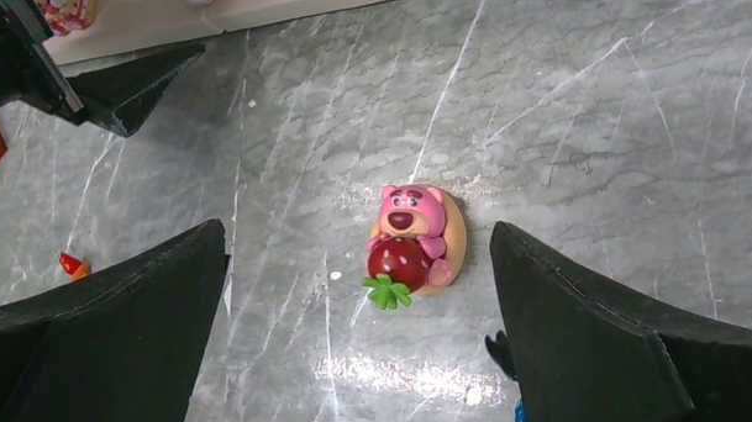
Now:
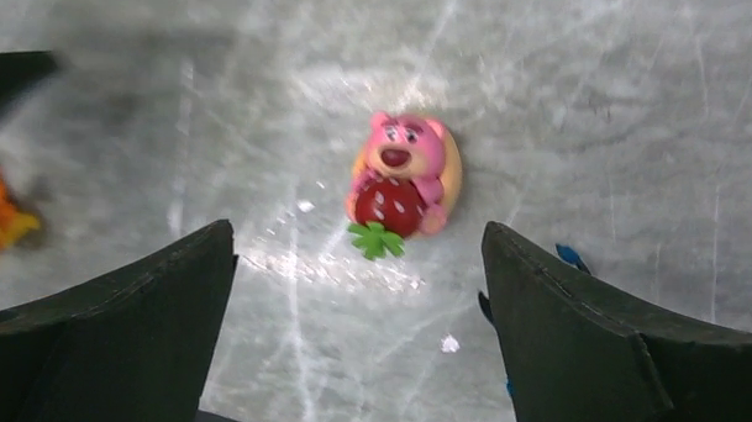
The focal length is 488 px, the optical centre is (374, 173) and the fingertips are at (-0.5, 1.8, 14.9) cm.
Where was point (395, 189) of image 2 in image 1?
[400, 245]
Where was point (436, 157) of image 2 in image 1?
[436, 217]
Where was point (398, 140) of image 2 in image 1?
[401, 205]
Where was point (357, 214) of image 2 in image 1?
[369, 269]
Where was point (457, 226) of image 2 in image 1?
[467, 280]
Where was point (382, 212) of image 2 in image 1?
[388, 266]
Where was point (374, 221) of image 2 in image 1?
[382, 273]
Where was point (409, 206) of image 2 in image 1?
[413, 259]
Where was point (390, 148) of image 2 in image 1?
[395, 212]
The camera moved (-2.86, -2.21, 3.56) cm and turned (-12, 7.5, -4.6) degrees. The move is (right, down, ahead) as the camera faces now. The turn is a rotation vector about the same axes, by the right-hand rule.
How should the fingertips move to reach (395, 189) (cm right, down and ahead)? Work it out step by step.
In image 1: (400, 245)
Lens distortion: small
With the camera's turn undone = (400, 245) rotated by (12, -7.5, 4.6) degrees = (334, 142)
Disparity in x = 334 - 395 = -61 px
Pixels from centre = 334 - 374 = -40 px
Depth = (focal length × move right - pixels from centre × move ahead) / disparity = (488 × (-2.86) - (-40) × 3.56) / (-61) = (-1395.68 - (-142.4)) / (-61) = -1253.28 / (-61) = 20.5 cm
Right of the camera = (x - centre x) × depth / focal length = (395 - 374) × 20.5 / 488 = 0.9 cm
Down from the camera = (y - centre y) × depth / focal length = (189 - 173) × 20.5 / 488 = 0.7 cm
From the fingertips = (right, down, depth) - fingertips = (0.9, 0.7, 20.5) - (-0.5, 1.8, 14.9) = (1.4, -1.1, 5.6) cm
Would closing now pinch that exact spot? no
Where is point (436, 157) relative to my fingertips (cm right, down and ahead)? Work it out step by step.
In image 1: (436, 217)
Lens distortion: small
With the camera's turn undone = (436, 217) rotated by (12, -7.5, 4.6) degrees = (372, 117)
Disparity in x = 372 - 436 = -64 px
Pixels from centre = 372 - 374 = -2 px
Depth = (focal length × move right - pixels from centre × move ahead) / disparity = (488 × (-2.86) - (-2) × 3.56) / (-64) = (-1395.68 - (-7.12)) / (-64) = -1388.56 / (-64) = 21.7 cm
Right of the camera = (x - centre x) × depth / focal length = (436 - 374) × 21.7 / 488 = 2.8 cm
Down from the camera = (y - centre y) × depth / focal length = (157 - 173) × 21.7 / 488 = -0.7 cm
From the fingertips = (right, down, depth) - fingertips = (2.8, -0.7, 21.7) - (-0.5, 1.8, 14.9) = (3.3, -2.5, 6.8) cm
Would closing now pinch that exact spot? no
